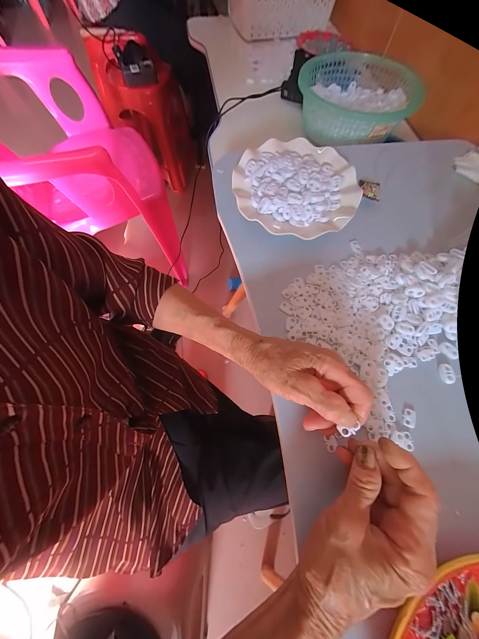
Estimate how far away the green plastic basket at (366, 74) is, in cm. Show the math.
Edges: (299, 90), (424, 90)
True span ≈ 24.7 cm
Apparent span = 424 − 299 = 125 px
Focal length ≈ 240 px
Distance from the camera = focal length × true span ÷ apparent span = 240 × 24.7 ÷ 125 = 47.4 cm
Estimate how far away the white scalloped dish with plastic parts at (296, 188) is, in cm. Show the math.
Edges: (232, 190), (363, 191)
True span ≈ 19.2 cm
Apparent span = √((363 − 232)² + (191 − 190)²) = 131 px
Distance from the camera = focal length × true span ÷ apparent span = 240 × 19.2 ÷ 131 = 35.2 cm
